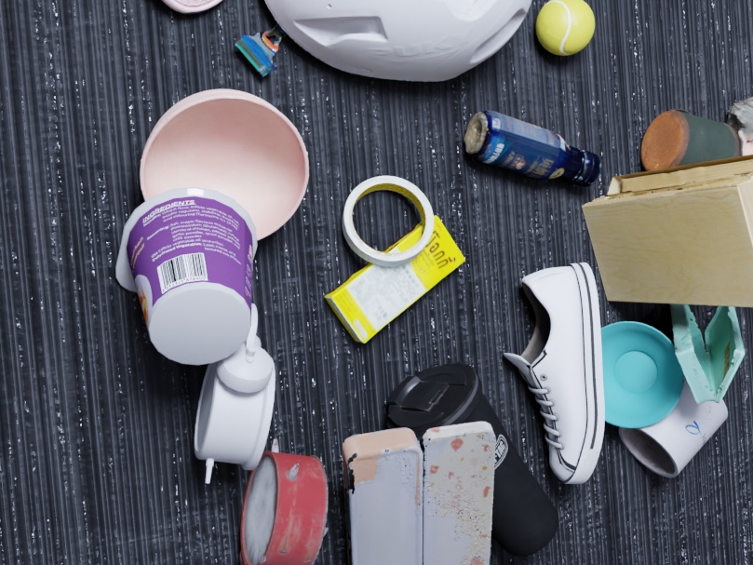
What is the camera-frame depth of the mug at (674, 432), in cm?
102.6
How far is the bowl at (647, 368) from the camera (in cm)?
99.7
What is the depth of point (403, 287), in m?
0.884
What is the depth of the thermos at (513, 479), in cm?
90.1
